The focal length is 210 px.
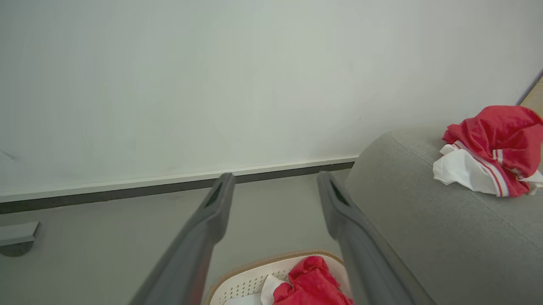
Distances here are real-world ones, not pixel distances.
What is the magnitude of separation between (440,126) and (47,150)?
103.0 centimetres

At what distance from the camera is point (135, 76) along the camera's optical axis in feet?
1.474

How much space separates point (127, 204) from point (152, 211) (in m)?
0.082

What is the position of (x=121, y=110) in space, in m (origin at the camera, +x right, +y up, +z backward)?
(-0.355, 0.122, -0.479)

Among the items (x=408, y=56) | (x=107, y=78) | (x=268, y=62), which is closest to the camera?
(x=107, y=78)

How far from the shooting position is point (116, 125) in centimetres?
49.5

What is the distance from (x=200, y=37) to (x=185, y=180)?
1.346 feet

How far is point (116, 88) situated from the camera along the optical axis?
0.450 m

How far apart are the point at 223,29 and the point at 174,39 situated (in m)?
0.109

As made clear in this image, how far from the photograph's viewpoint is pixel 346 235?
0.236 ft

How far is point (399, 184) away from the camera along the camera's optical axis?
1.604 ft

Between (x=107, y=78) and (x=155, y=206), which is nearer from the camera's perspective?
(x=107, y=78)

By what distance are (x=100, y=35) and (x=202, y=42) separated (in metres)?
0.196

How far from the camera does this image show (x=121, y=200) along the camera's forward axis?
61.6 cm

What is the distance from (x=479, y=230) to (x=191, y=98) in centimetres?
67.0

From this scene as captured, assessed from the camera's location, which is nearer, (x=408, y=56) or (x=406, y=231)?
(x=406, y=231)

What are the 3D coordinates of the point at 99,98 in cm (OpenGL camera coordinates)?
(-38.5, 14.3, -44.9)

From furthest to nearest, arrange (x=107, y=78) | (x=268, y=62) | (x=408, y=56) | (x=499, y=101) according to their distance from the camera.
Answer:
1. (x=499, y=101)
2. (x=408, y=56)
3. (x=268, y=62)
4. (x=107, y=78)

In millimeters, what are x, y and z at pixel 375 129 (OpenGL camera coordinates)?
(435, 134, -859)

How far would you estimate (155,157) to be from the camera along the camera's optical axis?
1.913 feet

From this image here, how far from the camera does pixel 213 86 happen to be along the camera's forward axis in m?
0.524

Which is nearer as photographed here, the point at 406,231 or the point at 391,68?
the point at 406,231

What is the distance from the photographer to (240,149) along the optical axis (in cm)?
67.7
